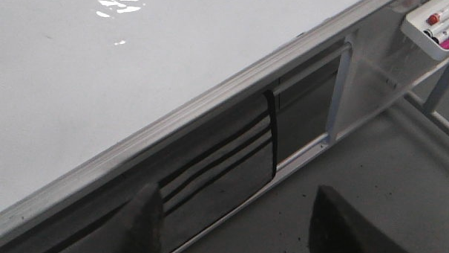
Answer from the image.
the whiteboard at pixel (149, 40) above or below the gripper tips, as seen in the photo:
above
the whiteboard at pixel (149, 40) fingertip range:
0.231 m
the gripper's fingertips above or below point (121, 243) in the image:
above
